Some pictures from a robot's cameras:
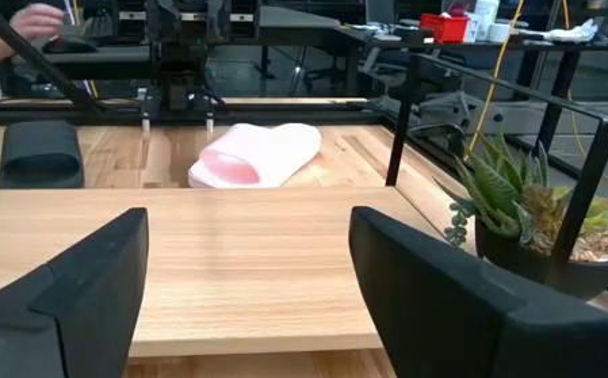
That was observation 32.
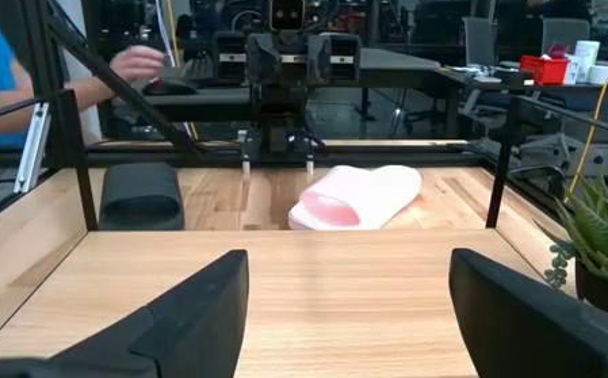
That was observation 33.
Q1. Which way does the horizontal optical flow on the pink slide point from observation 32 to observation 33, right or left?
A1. Right

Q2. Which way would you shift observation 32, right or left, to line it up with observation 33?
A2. Right

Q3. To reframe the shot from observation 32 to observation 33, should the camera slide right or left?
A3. Left

